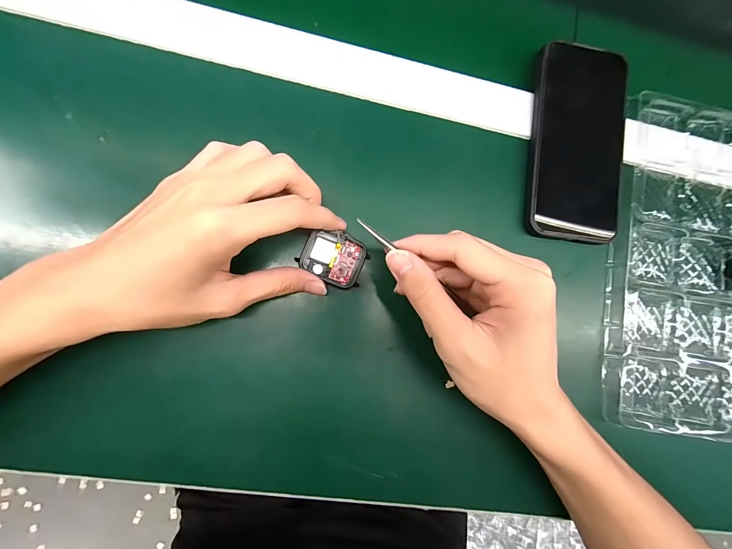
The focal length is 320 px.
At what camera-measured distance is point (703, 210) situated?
285 millimetres

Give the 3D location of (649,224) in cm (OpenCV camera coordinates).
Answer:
(24.3, -4.3, 27.4)

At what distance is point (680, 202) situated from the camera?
282mm

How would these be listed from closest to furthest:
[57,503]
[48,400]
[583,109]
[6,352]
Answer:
1. [6,352]
2. [48,400]
3. [583,109]
4. [57,503]

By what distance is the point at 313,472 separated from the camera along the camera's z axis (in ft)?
0.768

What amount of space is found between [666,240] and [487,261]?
222 mm

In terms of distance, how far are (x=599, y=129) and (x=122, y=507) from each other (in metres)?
1.279

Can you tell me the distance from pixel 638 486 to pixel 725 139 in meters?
0.316

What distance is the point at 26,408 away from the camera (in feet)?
0.648

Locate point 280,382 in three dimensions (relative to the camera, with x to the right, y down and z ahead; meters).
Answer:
(-0.064, 0.081, 0.239)

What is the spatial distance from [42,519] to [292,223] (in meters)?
1.239

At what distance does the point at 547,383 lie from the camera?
18.7 centimetres

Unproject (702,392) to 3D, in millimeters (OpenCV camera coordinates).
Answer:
(287, 100, 272)

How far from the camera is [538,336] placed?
17.4 centimetres

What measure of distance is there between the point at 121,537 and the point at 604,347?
3.993 feet

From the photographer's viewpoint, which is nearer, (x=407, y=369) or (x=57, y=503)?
(x=407, y=369)

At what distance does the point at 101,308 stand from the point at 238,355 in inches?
3.42

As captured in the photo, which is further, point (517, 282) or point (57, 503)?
point (57, 503)

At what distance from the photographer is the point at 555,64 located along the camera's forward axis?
25.8 centimetres

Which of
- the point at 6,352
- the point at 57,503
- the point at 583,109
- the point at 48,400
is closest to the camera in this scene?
the point at 6,352

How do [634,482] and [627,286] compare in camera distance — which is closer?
[634,482]

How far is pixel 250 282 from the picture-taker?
0.202m

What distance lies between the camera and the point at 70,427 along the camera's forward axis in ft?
0.682
